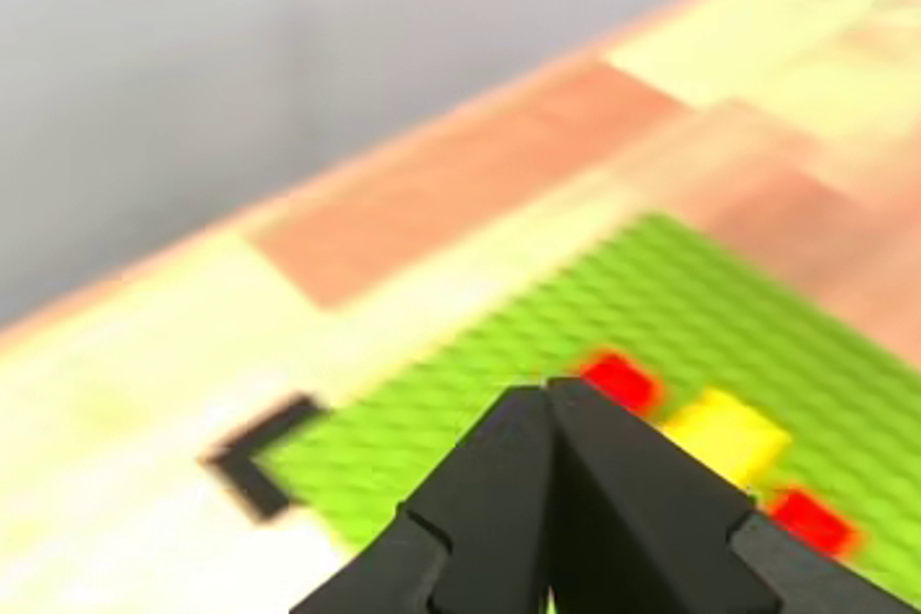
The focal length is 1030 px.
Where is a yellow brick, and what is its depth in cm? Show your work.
Position in the image: (719, 427)
Endpoints: (687, 406), (769, 465)
Size in the image = sqrt((769 - 687)^2 + (465 - 406)^2) = 101 px
Physical size ≈ 4.1 cm
Depth = focal length * physical size / size in the image = 1030 * 4.1 / 101 = 41.8 cm
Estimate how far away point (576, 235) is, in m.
0.541
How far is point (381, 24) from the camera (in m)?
1.244
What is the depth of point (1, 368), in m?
0.462
